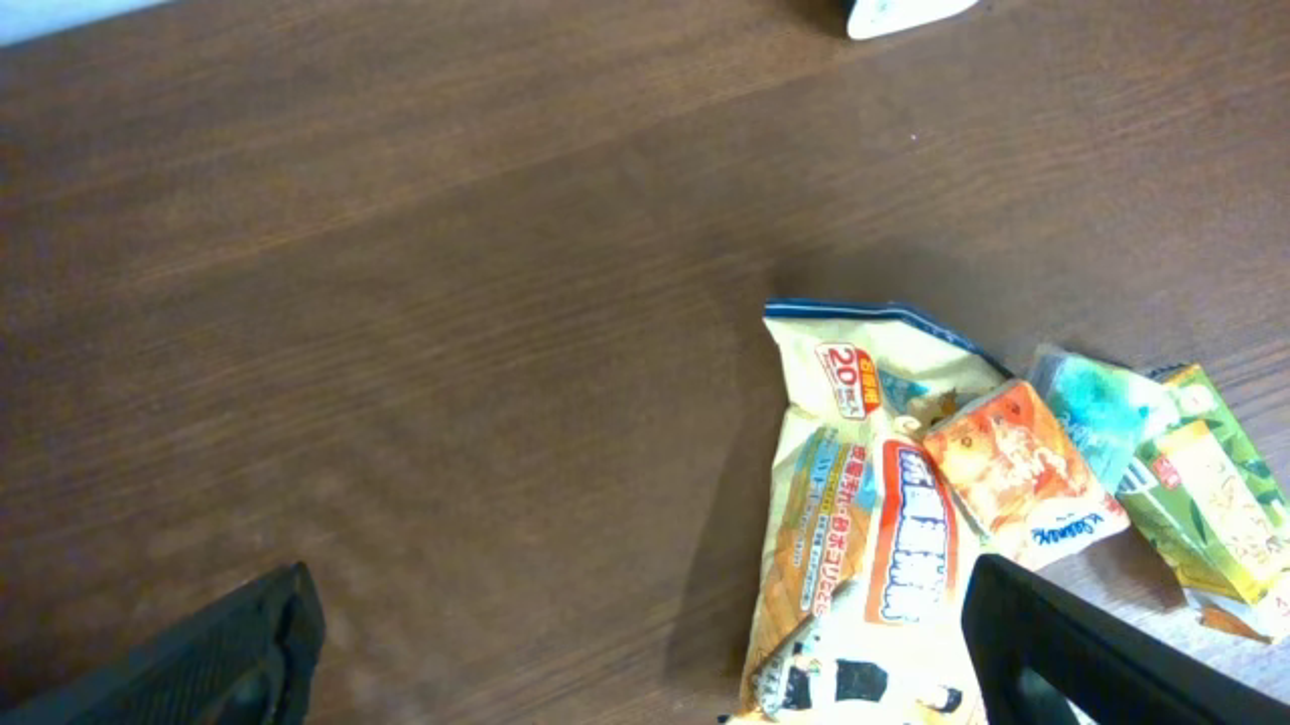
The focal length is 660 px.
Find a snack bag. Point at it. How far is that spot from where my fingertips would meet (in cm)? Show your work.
Where the fingertips would meet: pixel (641, 595), depth: about 9.5 cm
Snack bag: pixel (1041, 506), depth: about 28.5 cm
Ahead = object depth - fingertip depth = 28.5 - 9.5 = 19.0 cm
Right of the fingertips: about 17.3 cm
Down from the fingertips: about 2.9 cm
Straight-line distance = sqrt(ahead^2 + right^2 + down^2) = sqrt(19.0^2 + 17.3^2 + 2.9^2) = 25.9 cm
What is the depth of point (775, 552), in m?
0.327
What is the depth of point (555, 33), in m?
0.366
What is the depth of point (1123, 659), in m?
0.066
